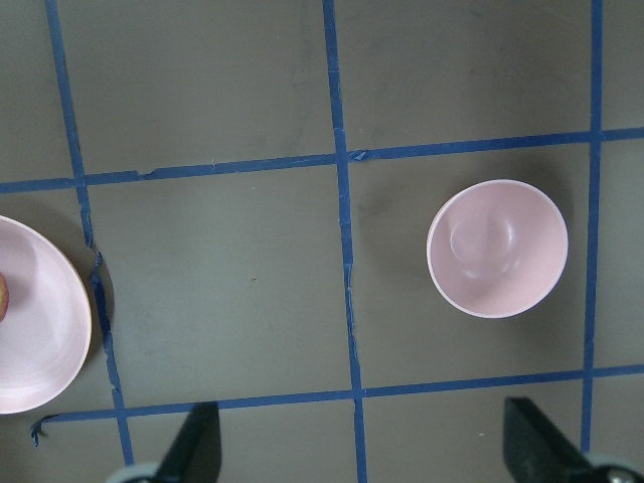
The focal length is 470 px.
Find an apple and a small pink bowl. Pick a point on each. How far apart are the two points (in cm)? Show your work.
Apple: at (3, 282), depth ≈ 43.2 cm
Small pink bowl: at (497, 240), depth ≈ 43.5 cm
Offset in the image plane ≈ 46.1 cm
Depth offset = 43.5 - 43.2 = 0.3 cm
Straight-line distance = √(offset in the image plane² + depth offset²) = √(46.1² + 0.3²) = 46.1 cm
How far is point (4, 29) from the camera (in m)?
0.402
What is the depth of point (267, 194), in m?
0.431
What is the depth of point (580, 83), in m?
0.415
